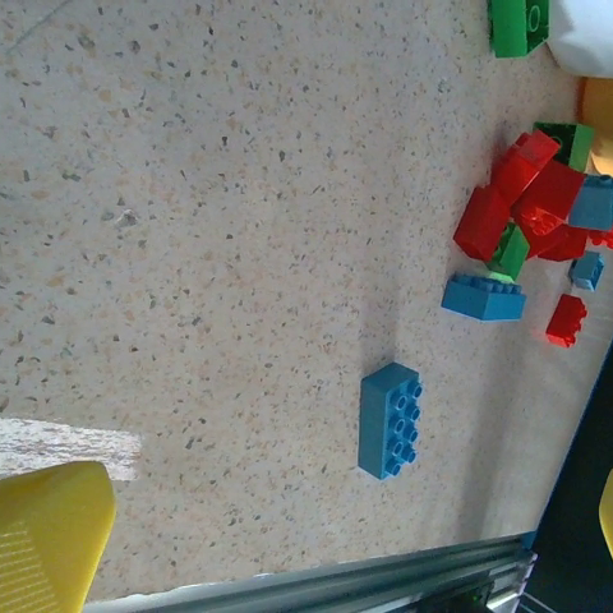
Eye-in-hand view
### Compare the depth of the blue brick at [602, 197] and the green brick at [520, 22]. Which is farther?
the blue brick

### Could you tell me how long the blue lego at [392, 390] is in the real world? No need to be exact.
7 cm

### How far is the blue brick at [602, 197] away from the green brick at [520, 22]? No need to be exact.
15 cm

